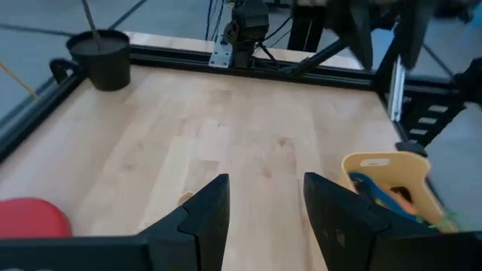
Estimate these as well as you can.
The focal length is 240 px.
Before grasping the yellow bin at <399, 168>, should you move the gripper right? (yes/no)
yes
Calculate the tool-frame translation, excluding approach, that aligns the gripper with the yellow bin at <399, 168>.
It's 237 mm to the right and 122 mm down.
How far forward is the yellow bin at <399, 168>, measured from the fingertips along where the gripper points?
249 mm ahead.
